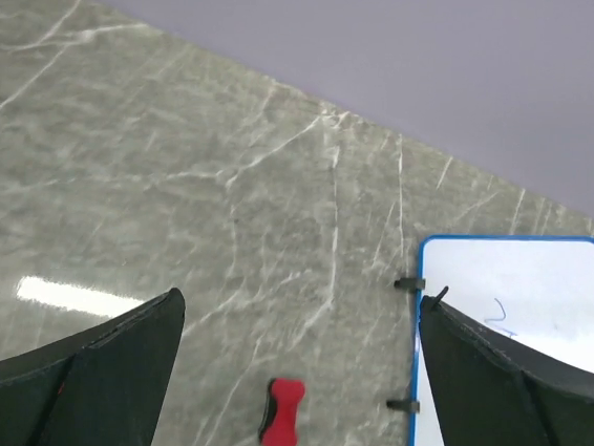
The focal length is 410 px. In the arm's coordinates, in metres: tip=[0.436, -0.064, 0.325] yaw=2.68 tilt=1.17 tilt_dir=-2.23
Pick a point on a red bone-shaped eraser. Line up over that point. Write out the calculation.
Red bone-shaped eraser: pixel (283, 394)
Where the gripper would land: (187, 337)
Offset right in the picture ≈ 0.101 m
Offset up in the picture ≈ -0.056 m
Picture right, in the arm's axes = (cos(yaw), sin(yaw)) = (cos(2.68), sin(2.68)) = (-0.895, 0.445)
Picture up, in the arm's axes = (-sin(yaw), cos(yaw)) = (-0.445, -0.895)
Move = offset right × picture right + offset up × picture up = 0.101 × (-0.895, 0.445) + (-0.056) × (-0.445, -0.895) = (-0.065, 0.095) m
New position = tip + move = (0.436, -0.064) + (-0.065, 0.095) = (0.371, 0.031) m
Distance to move = √((-0.065)² + 0.095²) = 0.115 m
Lined up before the move (within 0.02 m)? 0.115 ≥ 0.02, so no
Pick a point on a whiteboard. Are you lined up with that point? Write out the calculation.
Whiteboard: pixel (538, 289)
Where the gripper would land: (187, 337)
Offset right in the picture ≈ 0.377 m
Offset up in the picture ≈ 0.062 m
Picture right, in the arm's axes = (cos(yaw), sin(yaw)) = (cos(2.68), sin(2.68)) = (-0.895, 0.445)
Picture up, in the arm's axes = (-sin(yaw), cos(yaw)) = (-0.445, -0.895)
Move = offset right × picture right + offset up × picture up = 0.377 × (-0.895, 0.445) + 0.062 × (-0.445, -0.895) = (-0.365, 0.112) m
New position = tip + move = (0.436, -0.064) + (-0.365, 0.112) = (0.071, 0.048) m
Distance to move = √((-0.365)² + 0.112²) = 0.382 m
Lined up (within 0.02 m)? 0.382 ≥ 0.02, so no
